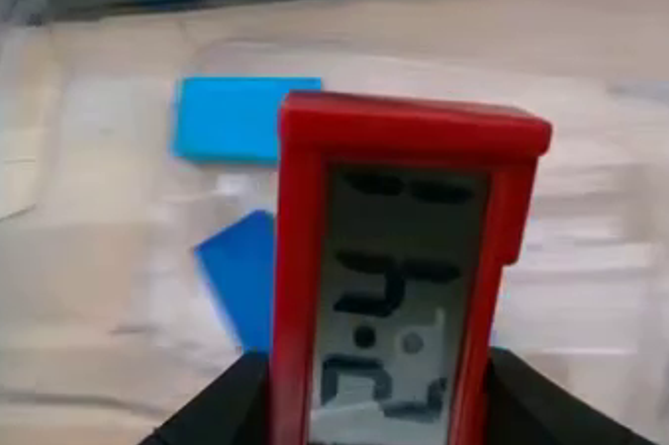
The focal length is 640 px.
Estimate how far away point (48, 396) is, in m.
0.286
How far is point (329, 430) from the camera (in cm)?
9.6
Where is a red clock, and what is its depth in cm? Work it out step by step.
Pixel: (406, 169)
Edges: (274, 296), (493, 308)
Size in pixels = sqrt((493 - 274)**2 + (308 - 296)**2) = 219 px
Physical size ~ 3.0 cm
Distance from the camera = focal length * physical size / size in pixels = 640 * 3.0 / 219 = 8.8 cm
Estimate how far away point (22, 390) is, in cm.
28.9
